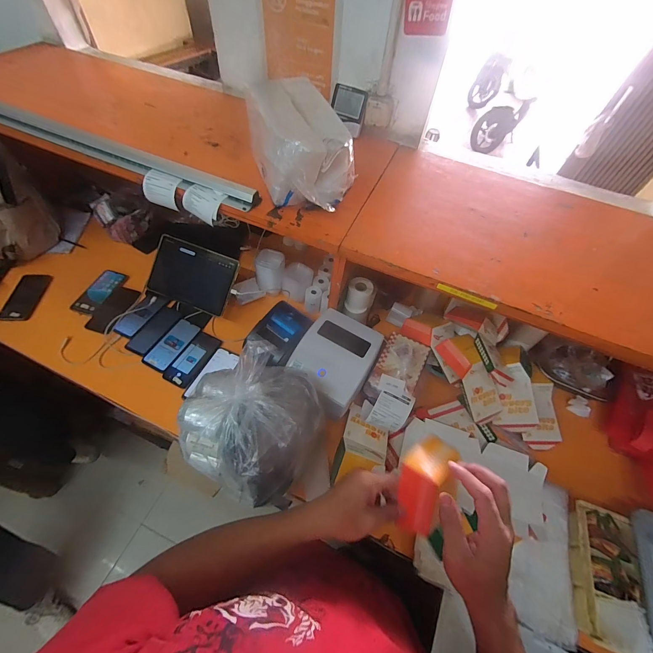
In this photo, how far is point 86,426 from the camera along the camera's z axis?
1.558m

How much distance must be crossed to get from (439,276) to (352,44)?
1.961 feet

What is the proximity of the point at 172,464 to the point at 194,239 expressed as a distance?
1028 millimetres

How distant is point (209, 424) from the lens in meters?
0.575

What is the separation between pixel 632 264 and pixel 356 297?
1.887 ft

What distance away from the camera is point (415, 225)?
0.653 metres

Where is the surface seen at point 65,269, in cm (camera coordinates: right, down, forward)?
(-84.6, -18.5, 100.6)

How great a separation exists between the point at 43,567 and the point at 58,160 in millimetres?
1811

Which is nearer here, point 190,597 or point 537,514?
point 190,597

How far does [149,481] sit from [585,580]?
1598 mm

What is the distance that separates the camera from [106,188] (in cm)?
115.3

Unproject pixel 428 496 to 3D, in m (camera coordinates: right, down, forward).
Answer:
(0.137, 0.228, 0.415)

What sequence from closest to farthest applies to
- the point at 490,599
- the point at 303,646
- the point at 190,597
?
the point at 303,646 < the point at 490,599 < the point at 190,597

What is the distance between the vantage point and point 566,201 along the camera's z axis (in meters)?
0.731

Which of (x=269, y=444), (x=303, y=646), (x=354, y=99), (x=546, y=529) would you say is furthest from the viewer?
(x=354, y=99)

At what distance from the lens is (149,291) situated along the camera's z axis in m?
0.950

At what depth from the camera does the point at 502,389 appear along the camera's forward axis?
81.8cm

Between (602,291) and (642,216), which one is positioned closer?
(602,291)

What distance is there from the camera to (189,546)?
419 millimetres

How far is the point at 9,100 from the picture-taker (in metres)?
0.970

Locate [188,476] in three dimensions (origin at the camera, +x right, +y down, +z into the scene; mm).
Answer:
(-620, 673, 1393)

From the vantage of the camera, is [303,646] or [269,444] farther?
[269,444]

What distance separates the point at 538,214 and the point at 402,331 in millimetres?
416
